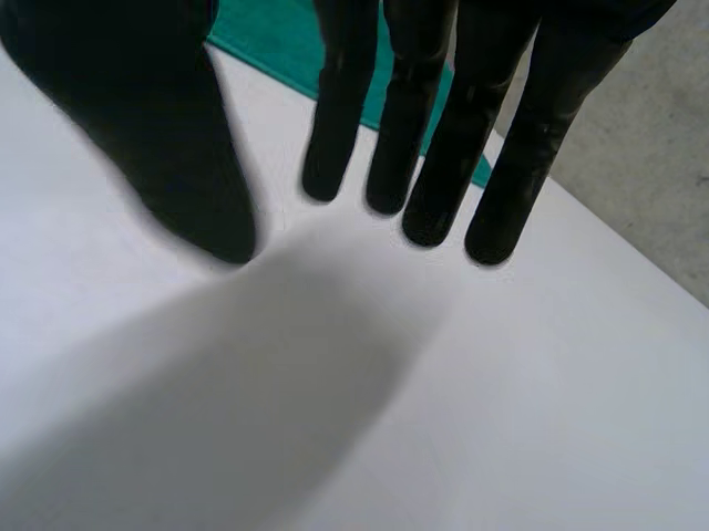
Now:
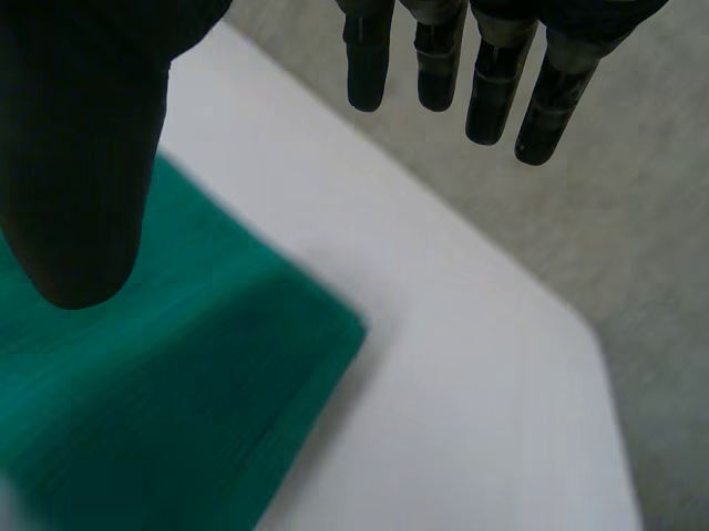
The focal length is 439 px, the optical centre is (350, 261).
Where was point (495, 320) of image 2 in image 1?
[681, 354]
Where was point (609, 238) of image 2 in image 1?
out of view
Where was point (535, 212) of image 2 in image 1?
out of view
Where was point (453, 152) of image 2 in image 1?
[621, 168]
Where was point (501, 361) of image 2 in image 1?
[697, 402]
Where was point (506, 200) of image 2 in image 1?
[683, 223]
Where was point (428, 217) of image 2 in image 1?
[592, 237]
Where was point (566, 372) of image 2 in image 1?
out of view
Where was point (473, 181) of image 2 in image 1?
[643, 201]
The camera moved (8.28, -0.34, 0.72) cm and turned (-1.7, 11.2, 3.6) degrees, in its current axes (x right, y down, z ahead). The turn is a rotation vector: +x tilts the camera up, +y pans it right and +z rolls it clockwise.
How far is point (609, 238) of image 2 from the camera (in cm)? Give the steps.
Match in image 1: out of view, so can't triangulate
Depth by eye ≈ 56.5 cm
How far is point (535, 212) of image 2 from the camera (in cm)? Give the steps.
Match in image 1: out of view, so can't triangulate
Depth by eye ≈ 58.7 cm
